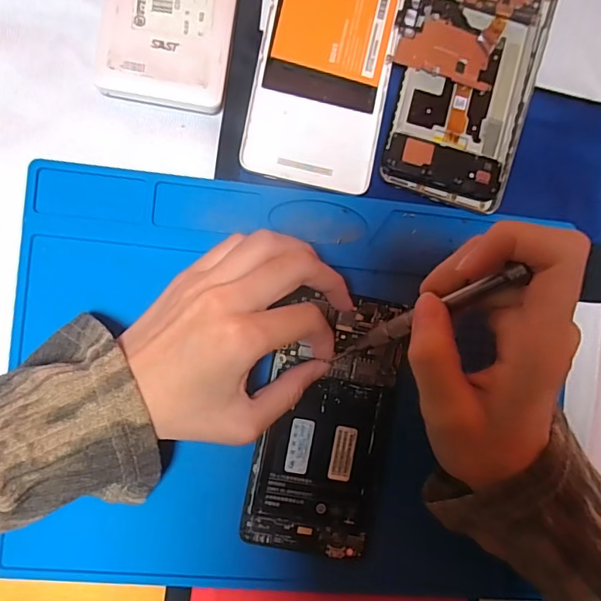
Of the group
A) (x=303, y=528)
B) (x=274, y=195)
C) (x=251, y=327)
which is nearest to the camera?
(x=251, y=327)

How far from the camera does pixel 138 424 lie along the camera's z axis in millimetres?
214

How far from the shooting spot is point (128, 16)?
0.906 ft

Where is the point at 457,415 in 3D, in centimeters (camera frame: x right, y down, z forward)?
(6.2, 4.8, 19.4)

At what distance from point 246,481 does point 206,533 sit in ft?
0.124

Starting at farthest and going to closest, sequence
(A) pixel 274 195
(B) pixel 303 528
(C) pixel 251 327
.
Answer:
(A) pixel 274 195
(B) pixel 303 528
(C) pixel 251 327

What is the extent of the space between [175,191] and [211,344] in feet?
0.367

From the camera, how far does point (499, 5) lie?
312mm

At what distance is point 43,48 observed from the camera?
27.5cm

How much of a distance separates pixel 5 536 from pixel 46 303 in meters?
0.128

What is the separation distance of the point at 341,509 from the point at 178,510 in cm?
9.2

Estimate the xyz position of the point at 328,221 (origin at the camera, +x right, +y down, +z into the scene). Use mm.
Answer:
(15, -43, 289)

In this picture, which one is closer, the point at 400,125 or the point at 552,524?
the point at 552,524

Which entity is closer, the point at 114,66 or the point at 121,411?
the point at 121,411

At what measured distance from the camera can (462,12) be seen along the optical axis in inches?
12.13

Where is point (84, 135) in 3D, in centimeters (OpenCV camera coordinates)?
(-12.2, -9.0, 27.4)

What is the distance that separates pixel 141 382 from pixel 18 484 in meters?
0.074

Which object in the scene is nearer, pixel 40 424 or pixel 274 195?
pixel 40 424

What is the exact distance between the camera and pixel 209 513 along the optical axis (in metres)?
0.256

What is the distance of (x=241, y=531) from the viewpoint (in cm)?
25.4

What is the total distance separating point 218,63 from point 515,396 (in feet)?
0.755

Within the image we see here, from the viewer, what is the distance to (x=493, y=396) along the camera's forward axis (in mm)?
193

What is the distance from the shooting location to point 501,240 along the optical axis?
0.183 metres
